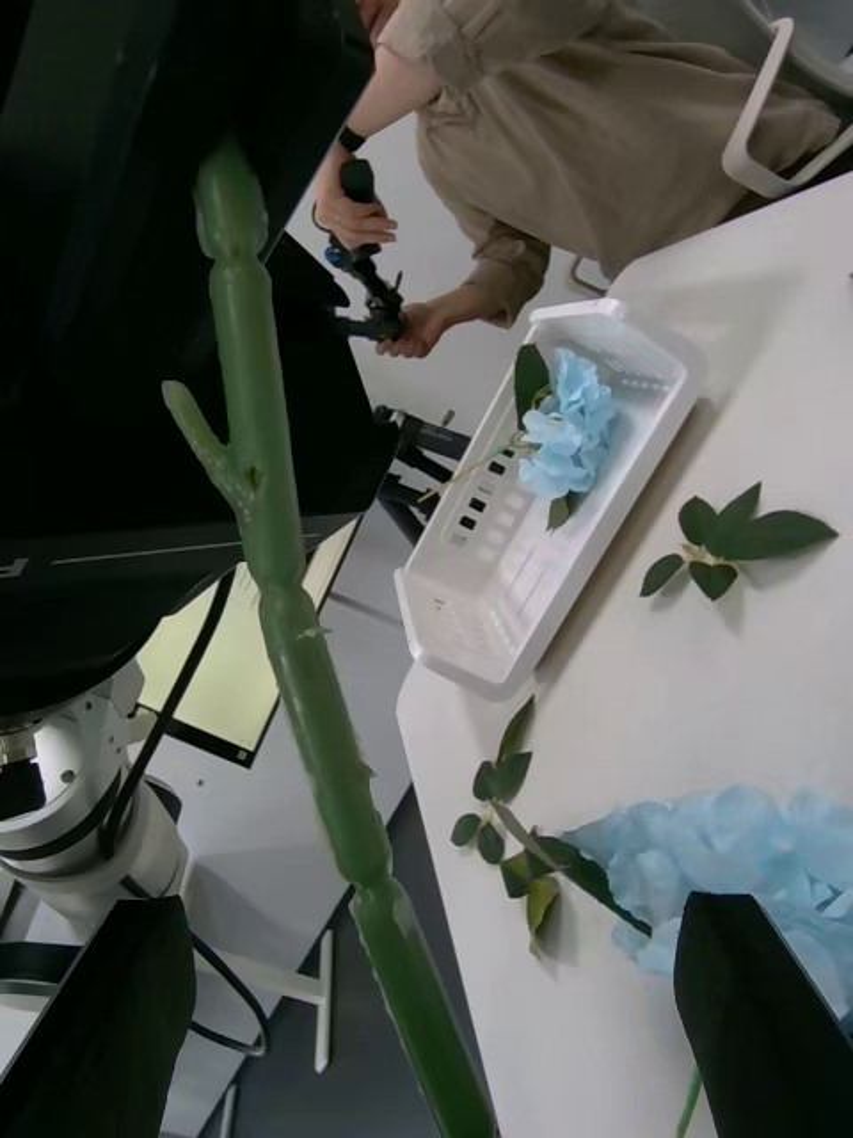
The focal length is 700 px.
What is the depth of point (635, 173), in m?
1.060
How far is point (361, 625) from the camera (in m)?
2.672
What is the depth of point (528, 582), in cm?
78.1
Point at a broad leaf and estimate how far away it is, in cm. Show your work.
Position in the image: (665, 571)
Opposite edges: (642, 591), (678, 554)
Apparent span = sqrt((678 - 642)^2 + (591 - 554)^2) = 52 px
Physical span ≈ 4.0 cm
Distance from the camera = focal length * physical span / apparent span = 700 * 4.0 / 52 = 53.8 cm
